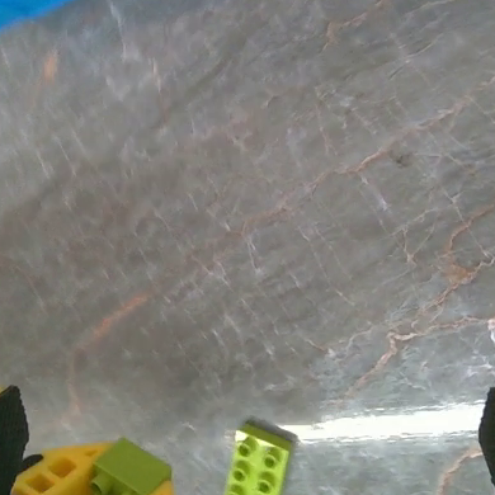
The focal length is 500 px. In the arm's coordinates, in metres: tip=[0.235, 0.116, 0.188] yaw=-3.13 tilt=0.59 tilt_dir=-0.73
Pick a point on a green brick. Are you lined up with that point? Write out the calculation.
Green brick: pixel (263, 446)
Spot straight below the gripper: (402, 271)
Error right in the image ≈ -0.072 m
Error up in the image ≈ -0.104 m
Image right, in the arm's axes = (cos(yaw), sin(yaw)) = (cos(-3.13), sin(-3.13)) = (-1.000, -0.012)
Image up, in the arm's axes = (-sin(yaw), cos(yaw)) = (0.012, -1.000)
Move = error right × image right + error up × image up = -0.072 × (-1.000, -0.012) + (-0.104) × (0.012, -1.000) = (0.071, 0.105) m
Target = tip + move = (0.235, 0.116) + (0.071, 0.105) = (0.306, 0.221) m
Distance to move = √(0.071² + 0.105²) = 0.127 m
Lined up (within 0.02 m)? 0.127 ≥ 0.02, so no
